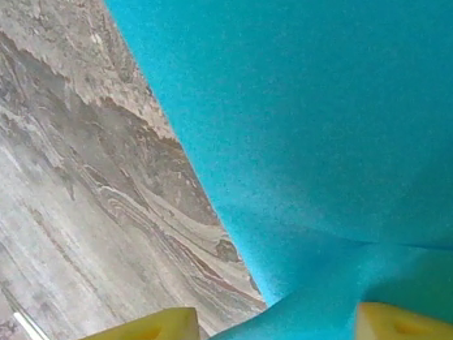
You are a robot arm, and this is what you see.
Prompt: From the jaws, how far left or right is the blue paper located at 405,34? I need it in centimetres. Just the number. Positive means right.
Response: +1.5

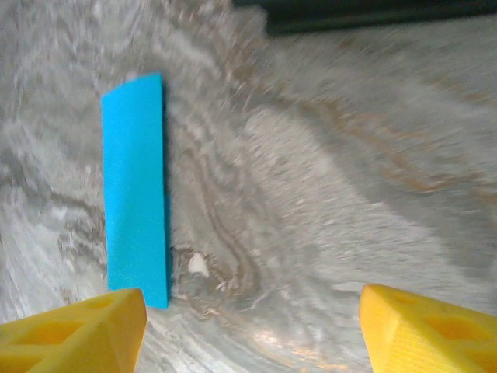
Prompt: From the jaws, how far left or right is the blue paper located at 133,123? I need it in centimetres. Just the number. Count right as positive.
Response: -10.7

